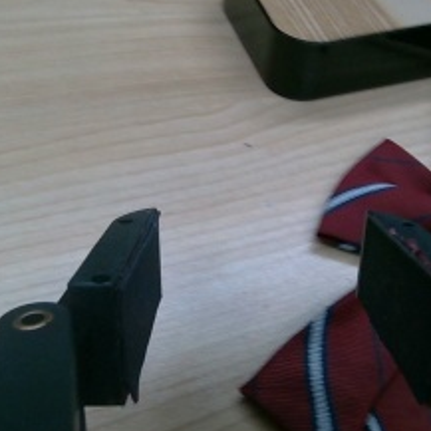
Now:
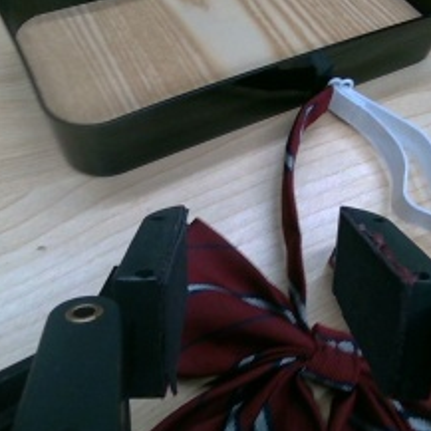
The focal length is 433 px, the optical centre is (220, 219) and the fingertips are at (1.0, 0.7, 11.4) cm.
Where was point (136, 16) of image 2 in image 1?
out of view
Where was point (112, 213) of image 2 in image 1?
[307, 128]
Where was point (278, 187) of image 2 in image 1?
out of view
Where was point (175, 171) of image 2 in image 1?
[360, 105]
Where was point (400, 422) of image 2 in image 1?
out of view
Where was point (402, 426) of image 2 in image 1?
out of view
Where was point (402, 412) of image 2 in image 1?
out of view
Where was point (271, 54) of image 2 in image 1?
out of view
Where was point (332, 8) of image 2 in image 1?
out of view
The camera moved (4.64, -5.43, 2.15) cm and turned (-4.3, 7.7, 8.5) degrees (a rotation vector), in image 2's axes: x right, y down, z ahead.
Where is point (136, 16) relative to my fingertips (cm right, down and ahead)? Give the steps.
Same point in image 1: out of view, so can't triangulate
Depth ≈ 20.9 cm
Right of the camera = (x - centre x) × depth / focal length = (136 - 220) × 20.9 / 433 = -4.1 cm
Down from the camera = (y - centre y) × depth / focal length = (16 - 219) × 20.9 / 433 = -9.8 cm
Offset = (right, down, depth) - fingertips = (-4.1, -9.8, 20.9) - (1.0, 0.7, 11.4) = (-5.1, -10.5, 9.5) cm
Would closing now pinch that exact spot? no
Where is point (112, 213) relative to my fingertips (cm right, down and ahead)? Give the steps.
Same point in image 1: (307, 128)
Lens distortion: small
Without the rotation = (307, 128) rotated by (4.3, -7.7, -8.5) degrees = (232, 88)
Disparity in y = 88 - 213 = -125 px
Pixels from centre = 88 - 219 = -131 px
Depth = (focal length × move down - pixels from centre × move ahead) / disparity = (433 × (-5.43) - (-131) × 2.15) / (-125) = (-2351.19 - (-281.65)) / (-125) = -2069.54 / (-125) = 16.6 cm
Right of the camera = (x - centre x) × depth / focal length = (112 - 220) × 16.6 / 433 = -4.1 cm
Down from the camera = (y - centre y) × depth / focal length = (213 - 219) × 16.6 / 433 = -0.2 cm
Offset = (right, down, depth) - fingertips = (-4.1, -0.2, 16.6) - (1.0, 0.7, 11.4) = (-5.1, -0.9, 5.2) cm
Would closing now pinch that exact spot? no
